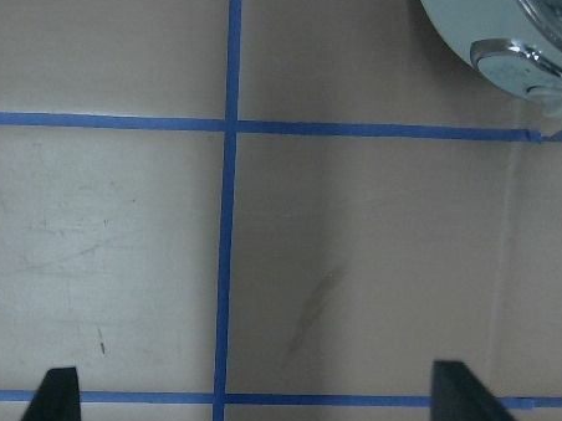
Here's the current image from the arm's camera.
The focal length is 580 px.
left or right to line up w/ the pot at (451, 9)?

right

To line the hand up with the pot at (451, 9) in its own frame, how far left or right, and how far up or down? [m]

right 0.158 m / up 0.145 m

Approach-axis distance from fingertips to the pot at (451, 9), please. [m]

around 0.254 m

